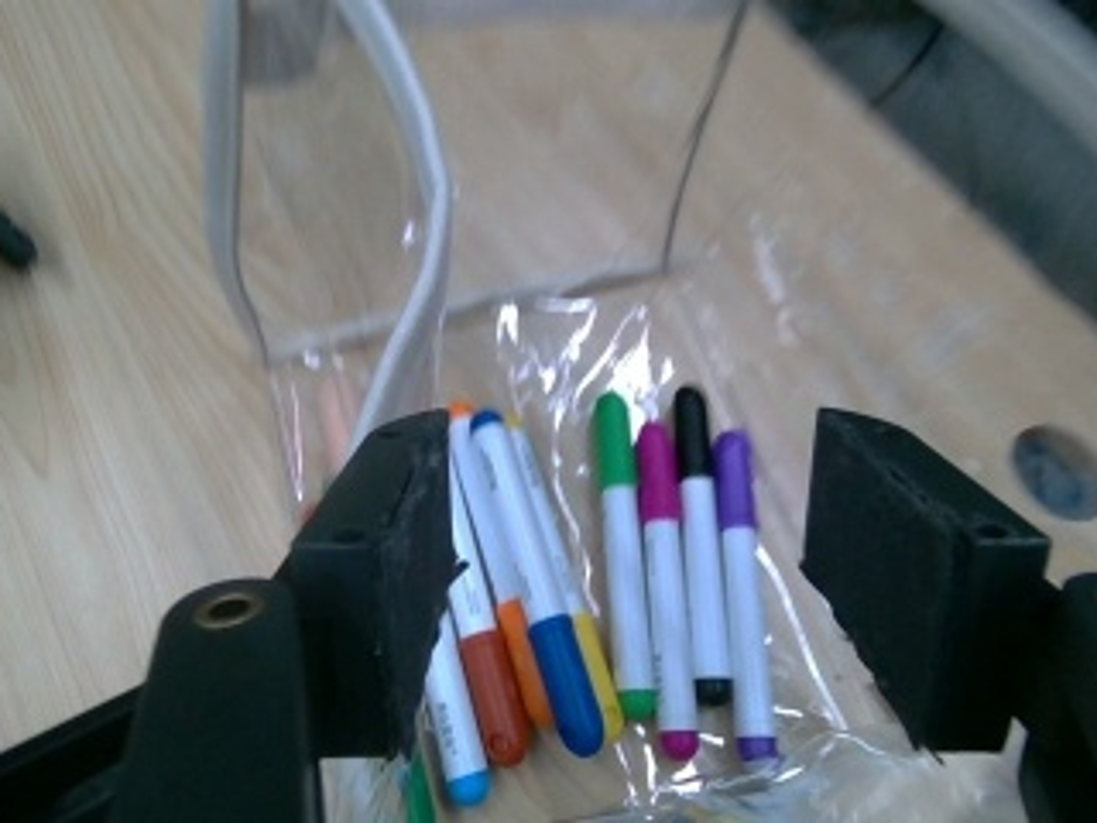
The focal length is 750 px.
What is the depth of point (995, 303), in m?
0.397
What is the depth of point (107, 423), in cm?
30.9
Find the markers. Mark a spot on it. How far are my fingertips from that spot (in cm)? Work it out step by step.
Where the fingertips would meet: pixel (626, 455), depth ≈ 11.2 cm
Markers: pixel (666, 567), depth ≈ 29.7 cm
Ahead = object depth - fingertip depth = 29.7 - 11.2 = 18.5 cm
Right of the fingertips ≈ 3.1 cm
Down from the fingertips ≈ 5.6 cm
Total distance = √(ahead² + right² + down²) = √(18.5² + 3.1² + 5.6²) = 19.6 cm
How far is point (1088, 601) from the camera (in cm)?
6.5
